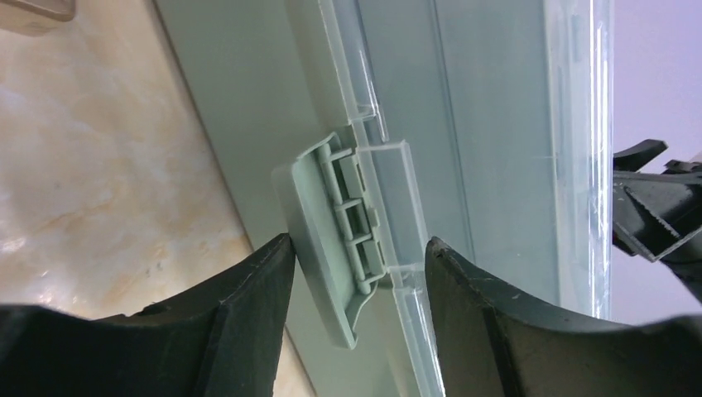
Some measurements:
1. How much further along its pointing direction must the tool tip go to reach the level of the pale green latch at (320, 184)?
1.0 inches.
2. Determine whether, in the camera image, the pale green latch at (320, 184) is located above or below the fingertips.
Above.
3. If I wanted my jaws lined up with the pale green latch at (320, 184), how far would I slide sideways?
Left 0.6 inches.
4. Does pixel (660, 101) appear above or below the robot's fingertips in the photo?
Above.
